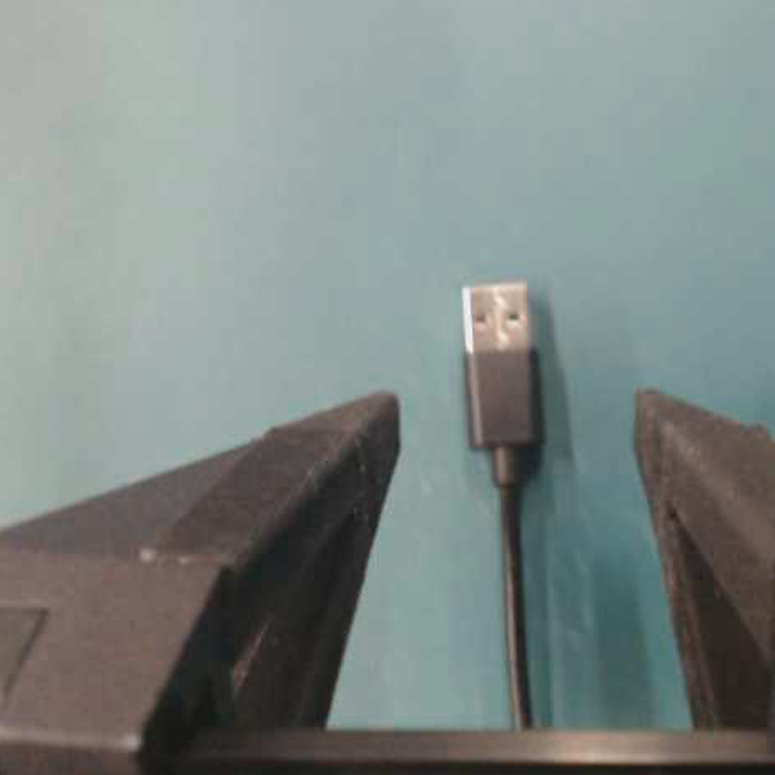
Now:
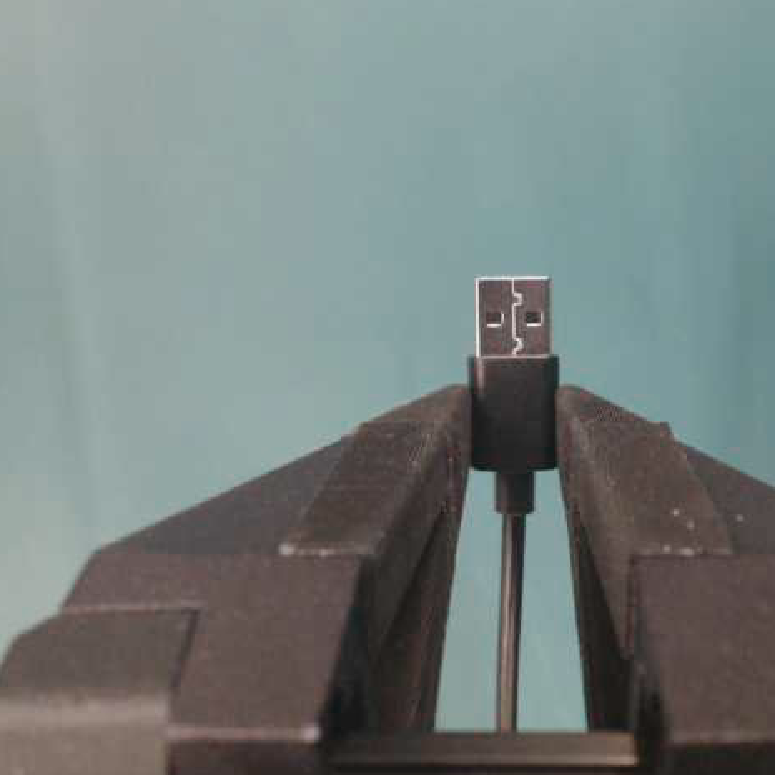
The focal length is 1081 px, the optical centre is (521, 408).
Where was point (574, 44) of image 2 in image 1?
out of view
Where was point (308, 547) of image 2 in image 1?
on the gripper
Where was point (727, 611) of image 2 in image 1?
on the gripper
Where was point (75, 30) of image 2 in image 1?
out of view
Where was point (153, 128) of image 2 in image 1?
out of view
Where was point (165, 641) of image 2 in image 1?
on the gripper
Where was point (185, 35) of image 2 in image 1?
out of view
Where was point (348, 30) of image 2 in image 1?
out of view
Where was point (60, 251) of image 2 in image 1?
out of view
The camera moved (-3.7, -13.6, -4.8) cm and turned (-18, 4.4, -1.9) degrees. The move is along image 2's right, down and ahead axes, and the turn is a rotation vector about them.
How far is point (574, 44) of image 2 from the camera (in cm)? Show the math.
Same point in image 1: out of view, so can't triangulate
Estimated depth ≈ 23.0 cm
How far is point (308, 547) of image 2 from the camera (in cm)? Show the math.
Same point in image 1: it moves with the camera, so can't triangulate
Estimated depth ≈ 8.6 cm
